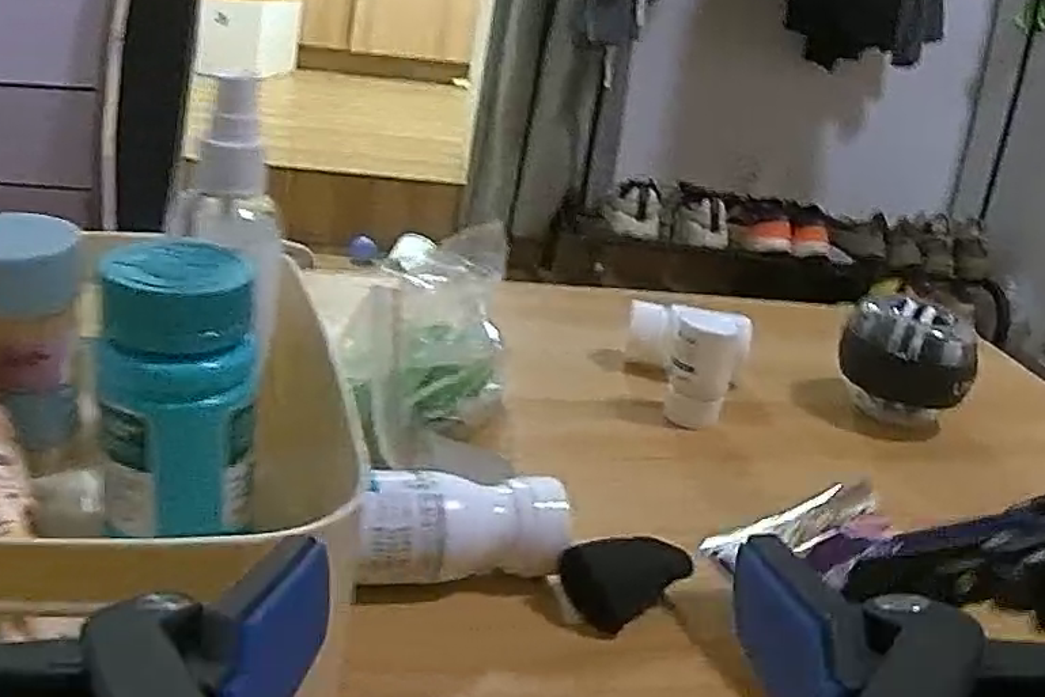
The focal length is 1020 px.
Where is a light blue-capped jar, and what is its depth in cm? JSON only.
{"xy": [12, 309], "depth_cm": 29.0}
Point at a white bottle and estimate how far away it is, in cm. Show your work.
Pixel: (458, 522)
Edge pixels: (465, 477), (465, 579)
Size in pixels = 579 - 477 = 102 px
Actual size ~ 3.1 cm
Depth = focal length * actual size / size in pixels = 1020 * 3.1 / 102 = 31.0 cm
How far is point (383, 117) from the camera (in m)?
2.92
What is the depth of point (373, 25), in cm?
359.1
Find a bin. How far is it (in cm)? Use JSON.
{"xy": [57, 576], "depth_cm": 17.8}
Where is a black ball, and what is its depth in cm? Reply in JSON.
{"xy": [909, 356], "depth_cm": 45.9}
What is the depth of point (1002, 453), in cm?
47.0
